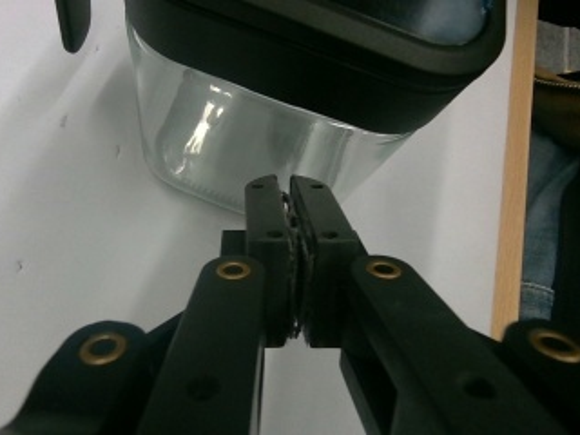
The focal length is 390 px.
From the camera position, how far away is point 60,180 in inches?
5.07

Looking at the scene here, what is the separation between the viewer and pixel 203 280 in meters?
0.073

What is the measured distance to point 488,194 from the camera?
6.93 inches

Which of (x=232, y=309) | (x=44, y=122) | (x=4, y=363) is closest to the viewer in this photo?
(x=232, y=309)

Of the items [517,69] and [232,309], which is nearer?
[232,309]

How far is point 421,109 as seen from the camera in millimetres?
78

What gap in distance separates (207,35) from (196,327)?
51 mm

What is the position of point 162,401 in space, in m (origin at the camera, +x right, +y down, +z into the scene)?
(-0.016, 0.023, 0.047)

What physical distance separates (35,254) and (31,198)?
20mm

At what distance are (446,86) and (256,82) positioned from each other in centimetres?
3.5

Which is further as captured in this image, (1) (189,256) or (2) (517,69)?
(2) (517,69)

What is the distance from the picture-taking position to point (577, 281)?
0.223 meters

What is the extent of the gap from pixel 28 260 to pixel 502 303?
17.1 cm

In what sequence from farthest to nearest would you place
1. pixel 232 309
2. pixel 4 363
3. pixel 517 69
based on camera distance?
1. pixel 517 69
2. pixel 4 363
3. pixel 232 309

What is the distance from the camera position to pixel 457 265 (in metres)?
0.159

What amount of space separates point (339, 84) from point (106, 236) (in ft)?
0.307

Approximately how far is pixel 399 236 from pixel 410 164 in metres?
0.034

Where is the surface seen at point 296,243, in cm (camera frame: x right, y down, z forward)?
(0.1, 0.6, 9.2)

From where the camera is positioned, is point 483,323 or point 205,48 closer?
point 205,48

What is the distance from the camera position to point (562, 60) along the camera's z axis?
113.2 centimetres

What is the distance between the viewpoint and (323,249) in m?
0.083

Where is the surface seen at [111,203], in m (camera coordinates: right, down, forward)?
(-0.062, -0.005, 0.131)

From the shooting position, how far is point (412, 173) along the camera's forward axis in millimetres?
169
